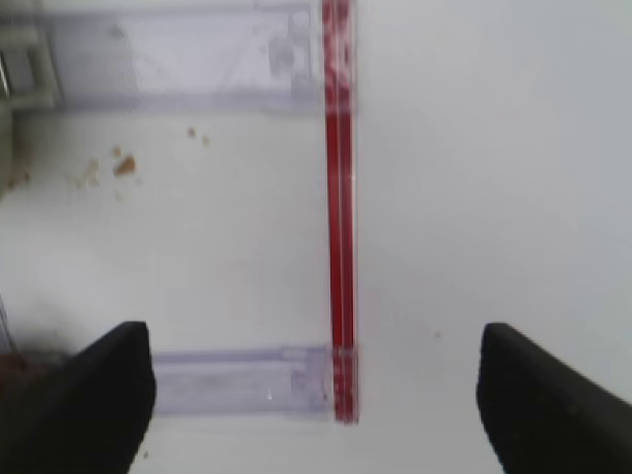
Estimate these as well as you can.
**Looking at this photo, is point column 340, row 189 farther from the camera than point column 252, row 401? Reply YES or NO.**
NO.

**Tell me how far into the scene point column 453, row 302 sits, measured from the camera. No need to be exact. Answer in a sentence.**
It's about 230mm away.

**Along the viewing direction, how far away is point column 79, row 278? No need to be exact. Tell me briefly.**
229mm, roughly.

